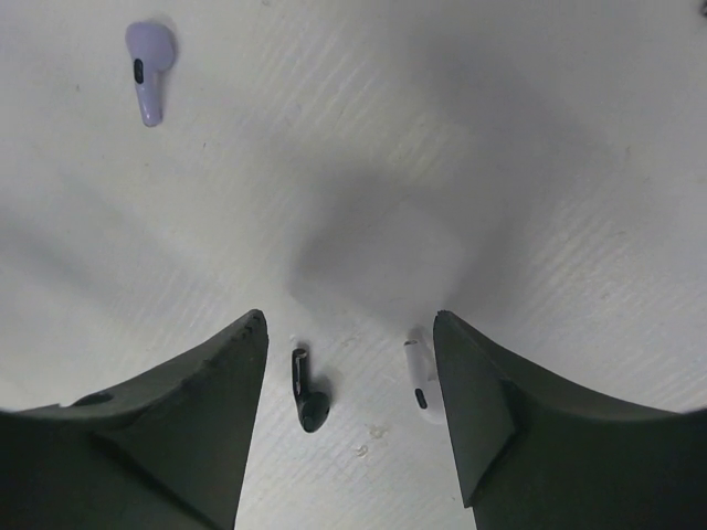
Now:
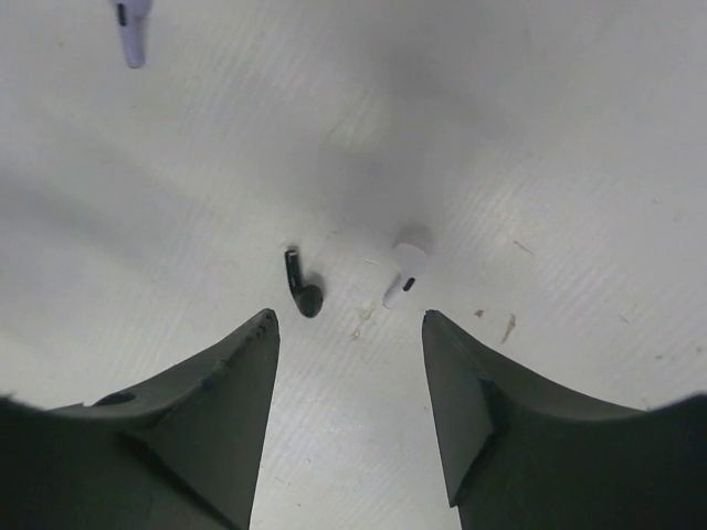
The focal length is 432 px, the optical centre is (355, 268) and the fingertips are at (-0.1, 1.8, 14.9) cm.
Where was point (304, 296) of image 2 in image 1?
[307, 405]
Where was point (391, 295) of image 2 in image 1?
[409, 419]
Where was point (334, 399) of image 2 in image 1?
[327, 511]
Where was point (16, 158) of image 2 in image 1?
[21, 200]
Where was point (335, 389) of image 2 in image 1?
[330, 502]
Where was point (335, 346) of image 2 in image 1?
[336, 457]
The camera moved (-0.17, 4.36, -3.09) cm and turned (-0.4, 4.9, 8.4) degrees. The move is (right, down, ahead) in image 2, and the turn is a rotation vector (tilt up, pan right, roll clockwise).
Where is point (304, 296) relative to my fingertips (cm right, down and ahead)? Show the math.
Same point in image 1: (307, 405)
Lens distortion: small
Corrected for the turn = (307, 405) rotated by (0.4, -4.9, -8.4) degrees = (290, 412)
Shift in y = 412 - 296 = 116 px
Pixels from centre = 412 - 268 = 144 px
Depth = (focal length * move down - pixels from centre * move ahead) / shift = (432 * 4.36 - 144 * (-3.09)) / 116 = (1883.52 - (-444.96)) / 116 = 2328.48 / 116 = 20.1 cm
Right of the camera = (x - centre x) * depth / focal length = (304 - 355) * 20.1 / 432 = -2.4 cm
Down from the camera = (y - centre y) * depth / focal length = (296 - 268) * 20.1 / 432 = 1.3 cm
Offset = (right, down, depth) - fingertips = (-2.4, 1.3, 20.1) - (-0.1, 1.8, 14.9) = (-2.3, -0.5, 5.2) cm
Is that point where the fingertips would close? no
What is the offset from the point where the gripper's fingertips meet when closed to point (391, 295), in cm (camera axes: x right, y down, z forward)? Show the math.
Same point in image 1: (409, 419)
Lens distortion: small
Corrected for the turn = (409, 419) rotated by (0.4, -4.9, -8.4) degrees = (393, 408)
Shift in y = 408 - 295 = 113 px
Pixels from centre = 408 - 268 = 140 px
Depth = (focal length * move down - pixels from centre * move ahead) / shift = (432 * 4.36 - 140 * (-3.09)) / 113 = (1883.52 - (-432.6)) / 113 = 2316.12 / 113 = 20.5 cm
Right of the camera = (x - centre x) * depth / focal length = (391 - 355) * 20.5 / 432 = 1.7 cm
Down from the camera = (y - centre y) * depth / focal length = (295 - 268) * 20.5 / 432 = 1.3 cm
Offset = (right, down, depth) - fingertips = (1.7, 1.3, 20.5) - (-0.1, 1.8, 14.9) = (1.8, -0.5, 5.6) cm
Is that point where the fingertips would close? no
